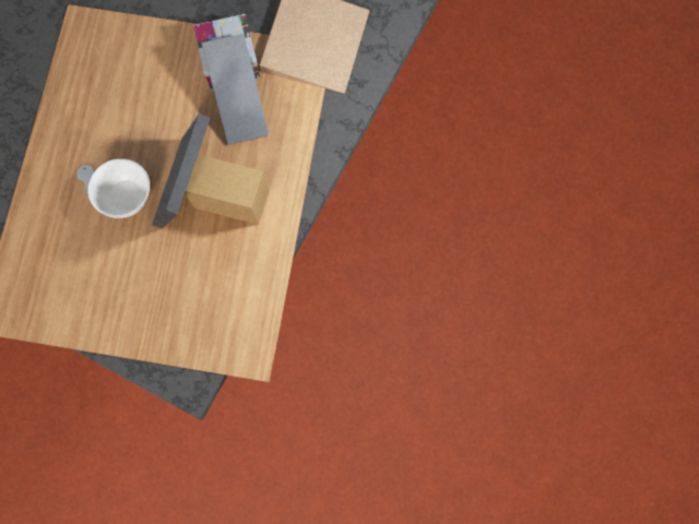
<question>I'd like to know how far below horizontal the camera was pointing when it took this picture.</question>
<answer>76 deg</answer>
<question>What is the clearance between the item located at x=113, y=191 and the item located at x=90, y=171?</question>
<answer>2.0 centimeters</answer>
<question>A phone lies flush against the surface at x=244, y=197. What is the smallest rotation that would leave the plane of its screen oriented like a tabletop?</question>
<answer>0 deg</answer>
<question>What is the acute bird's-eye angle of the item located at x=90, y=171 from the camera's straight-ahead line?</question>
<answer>31 deg</answer>
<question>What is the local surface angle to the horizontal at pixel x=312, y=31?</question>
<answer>10 deg</answer>
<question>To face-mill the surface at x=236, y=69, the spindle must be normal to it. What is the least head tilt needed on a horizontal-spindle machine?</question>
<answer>62 deg</answer>
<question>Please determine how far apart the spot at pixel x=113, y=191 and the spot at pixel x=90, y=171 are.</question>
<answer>5.1 centimeters</answer>
